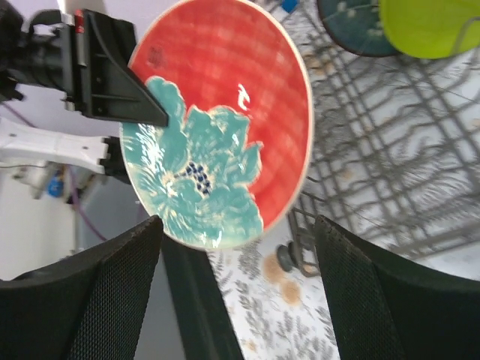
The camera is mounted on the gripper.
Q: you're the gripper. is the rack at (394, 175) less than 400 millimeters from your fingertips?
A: yes
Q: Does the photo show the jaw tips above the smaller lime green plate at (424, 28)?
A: no
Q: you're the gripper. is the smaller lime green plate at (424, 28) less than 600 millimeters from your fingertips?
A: yes
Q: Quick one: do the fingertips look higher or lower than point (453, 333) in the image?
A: higher
